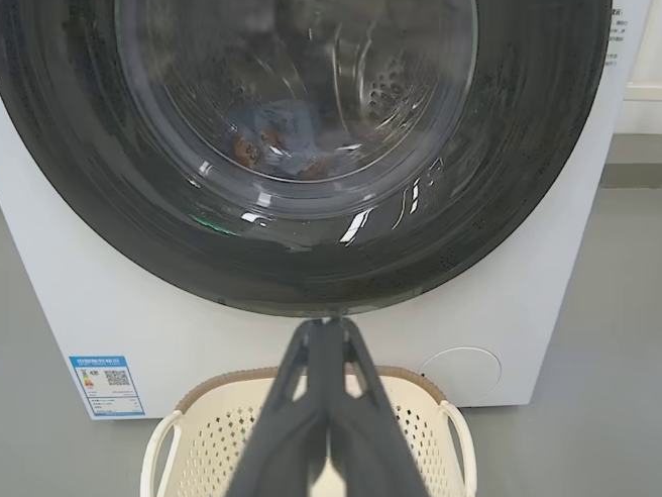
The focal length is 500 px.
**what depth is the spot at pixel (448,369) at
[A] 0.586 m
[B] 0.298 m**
[A]

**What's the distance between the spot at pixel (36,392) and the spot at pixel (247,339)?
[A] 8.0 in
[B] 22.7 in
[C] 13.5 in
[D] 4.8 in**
[C]

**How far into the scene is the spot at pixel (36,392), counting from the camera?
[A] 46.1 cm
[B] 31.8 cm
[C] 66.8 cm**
[C]

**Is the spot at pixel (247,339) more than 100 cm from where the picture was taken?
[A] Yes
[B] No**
[B]

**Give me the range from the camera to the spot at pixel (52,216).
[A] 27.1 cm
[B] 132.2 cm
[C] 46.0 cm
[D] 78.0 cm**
[C]

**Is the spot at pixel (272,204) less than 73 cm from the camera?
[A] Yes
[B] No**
[A]

